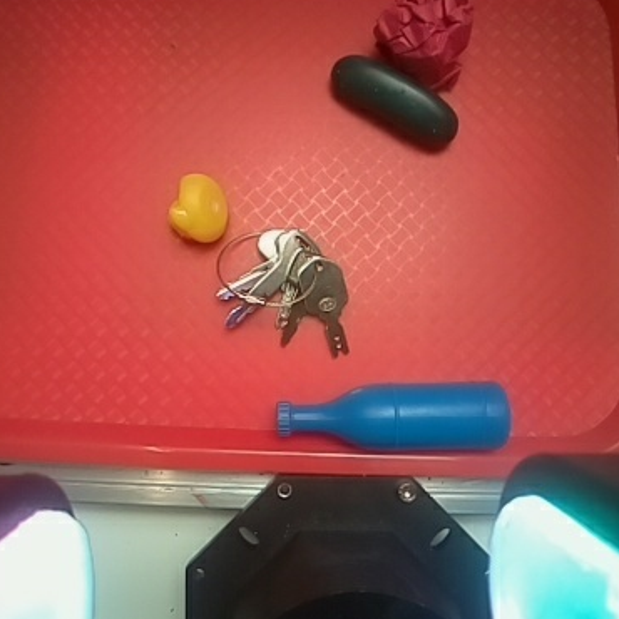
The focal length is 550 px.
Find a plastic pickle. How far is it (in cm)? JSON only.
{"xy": [393, 102], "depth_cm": 28.3}
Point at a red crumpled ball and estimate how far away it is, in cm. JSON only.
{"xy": [425, 35], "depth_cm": 27.8}
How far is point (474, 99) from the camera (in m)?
0.298
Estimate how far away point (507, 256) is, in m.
0.289
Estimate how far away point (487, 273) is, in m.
0.288
